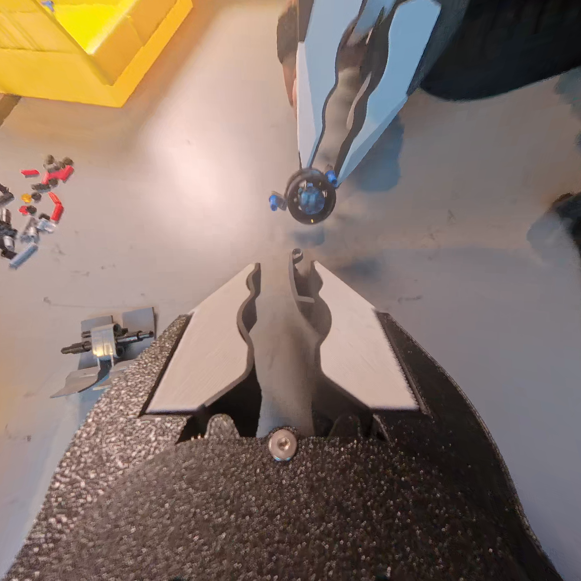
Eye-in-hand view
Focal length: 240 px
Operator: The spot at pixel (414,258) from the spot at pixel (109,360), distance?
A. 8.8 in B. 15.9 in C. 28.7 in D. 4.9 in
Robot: A
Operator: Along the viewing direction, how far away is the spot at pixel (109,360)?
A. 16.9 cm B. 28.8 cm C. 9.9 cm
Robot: A
